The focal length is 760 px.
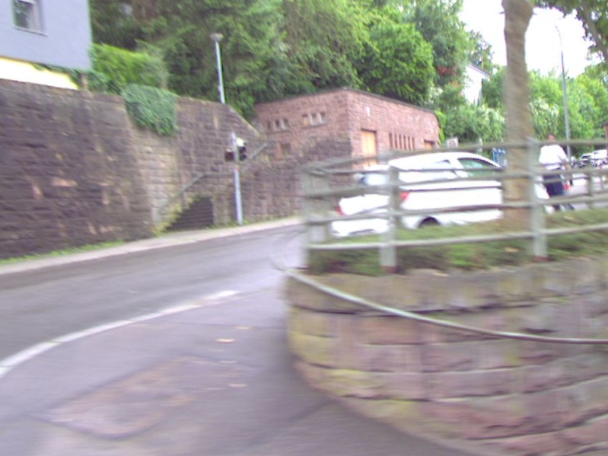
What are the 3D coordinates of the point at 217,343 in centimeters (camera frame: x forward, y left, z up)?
(712, 81, -105)

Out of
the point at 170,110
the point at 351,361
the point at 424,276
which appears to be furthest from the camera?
the point at 170,110

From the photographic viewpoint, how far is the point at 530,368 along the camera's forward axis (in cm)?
548

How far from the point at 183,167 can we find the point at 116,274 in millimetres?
16988

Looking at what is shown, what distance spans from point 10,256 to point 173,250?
483 centimetres

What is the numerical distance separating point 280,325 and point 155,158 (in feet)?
73.1

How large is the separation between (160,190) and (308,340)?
23205 mm

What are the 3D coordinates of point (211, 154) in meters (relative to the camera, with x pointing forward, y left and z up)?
(31.94, 3.82, 2.91)

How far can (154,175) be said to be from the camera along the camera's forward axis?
28.8m

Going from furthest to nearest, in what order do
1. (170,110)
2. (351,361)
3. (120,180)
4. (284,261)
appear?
(170,110), (120,180), (284,261), (351,361)

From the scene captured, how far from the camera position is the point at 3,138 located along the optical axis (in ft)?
70.0

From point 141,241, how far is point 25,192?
3.44 m

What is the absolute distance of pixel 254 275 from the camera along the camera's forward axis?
11.7 meters

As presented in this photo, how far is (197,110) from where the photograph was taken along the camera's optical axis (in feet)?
103

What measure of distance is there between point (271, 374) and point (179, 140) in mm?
24646

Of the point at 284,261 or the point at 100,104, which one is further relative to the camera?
the point at 100,104

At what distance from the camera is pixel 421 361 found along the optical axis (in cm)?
561

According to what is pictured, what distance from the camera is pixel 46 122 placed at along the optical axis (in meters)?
22.8

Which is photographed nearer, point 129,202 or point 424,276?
point 424,276

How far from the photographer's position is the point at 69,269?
16362 mm

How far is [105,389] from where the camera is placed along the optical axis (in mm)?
6112

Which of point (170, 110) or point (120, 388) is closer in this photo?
point (120, 388)

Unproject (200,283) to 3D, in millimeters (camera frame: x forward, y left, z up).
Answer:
(11341, 1522, -810)
